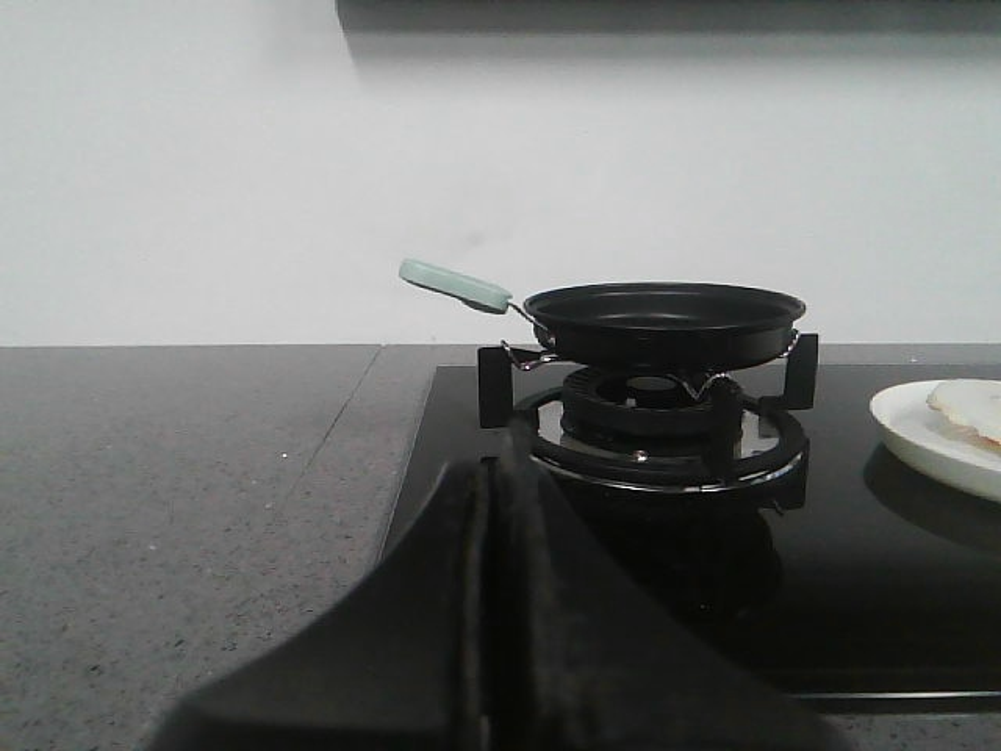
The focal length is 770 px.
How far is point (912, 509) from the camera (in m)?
0.382
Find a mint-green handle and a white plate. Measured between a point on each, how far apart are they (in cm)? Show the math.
Mint-green handle: pixel (477, 293), depth ≈ 38.3 cm
White plate: pixel (947, 452), depth ≈ 38.7 cm
Offset across the image ≈ 24.8 cm
Depth offset = 38.7 - 38.3 = 0.4 cm
Distance = √(offset across the image² + depth offset²) = √(24.8² + 0.4²) = 24.8 cm
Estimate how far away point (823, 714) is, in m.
0.248
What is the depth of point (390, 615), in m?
0.074
